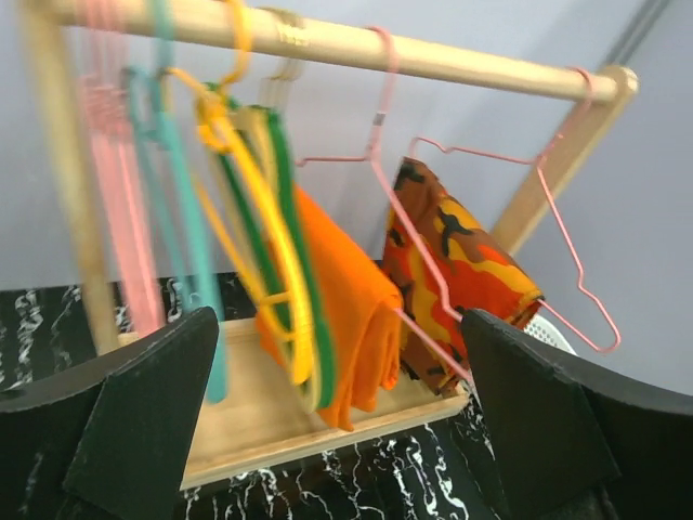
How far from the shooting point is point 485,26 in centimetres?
67.3

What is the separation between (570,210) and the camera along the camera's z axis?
0.92 m

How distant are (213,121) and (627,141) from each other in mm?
803

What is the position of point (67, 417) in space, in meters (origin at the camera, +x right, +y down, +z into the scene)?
(-0.046, 0.025, 0.068)

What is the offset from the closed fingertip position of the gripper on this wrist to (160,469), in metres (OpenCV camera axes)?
(-0.044, 0.032, -0.046)

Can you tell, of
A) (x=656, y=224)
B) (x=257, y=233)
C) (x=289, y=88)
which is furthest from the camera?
(x=656, y=224)

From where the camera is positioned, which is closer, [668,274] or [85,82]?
[85,82]

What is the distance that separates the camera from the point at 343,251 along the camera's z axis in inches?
18.03

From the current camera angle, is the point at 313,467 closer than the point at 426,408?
Yes

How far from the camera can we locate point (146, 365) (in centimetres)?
9.5

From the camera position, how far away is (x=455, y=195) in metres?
0.95

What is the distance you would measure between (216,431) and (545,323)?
68.1 centimetres

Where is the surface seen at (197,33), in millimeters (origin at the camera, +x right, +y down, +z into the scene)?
(-97, -149, 269)

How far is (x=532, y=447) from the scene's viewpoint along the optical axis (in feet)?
0.32

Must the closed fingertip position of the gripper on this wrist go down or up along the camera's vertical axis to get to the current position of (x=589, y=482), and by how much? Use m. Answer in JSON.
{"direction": "down", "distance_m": 0.020}

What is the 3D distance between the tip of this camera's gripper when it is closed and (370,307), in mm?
271

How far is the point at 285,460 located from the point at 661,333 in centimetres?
71.2

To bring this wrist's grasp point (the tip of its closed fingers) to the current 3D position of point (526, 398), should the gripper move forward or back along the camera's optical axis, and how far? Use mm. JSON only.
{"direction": "back", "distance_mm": 51}

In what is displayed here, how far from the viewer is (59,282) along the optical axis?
739 millimetres

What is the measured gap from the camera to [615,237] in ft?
2.74

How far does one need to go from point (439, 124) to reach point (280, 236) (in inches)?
23.09

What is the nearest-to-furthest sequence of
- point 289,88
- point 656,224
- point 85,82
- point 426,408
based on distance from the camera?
1. point 85,82
2. point 289,88
3. point 426,408
4. point 656,224

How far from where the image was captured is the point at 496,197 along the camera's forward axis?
101.6cm

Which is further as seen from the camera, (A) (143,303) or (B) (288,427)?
(B) (288,427)

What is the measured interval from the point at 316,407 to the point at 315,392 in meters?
0.02

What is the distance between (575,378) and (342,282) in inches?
14.26

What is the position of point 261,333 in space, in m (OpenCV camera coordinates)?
(-0.154, 0.123, 0.748)
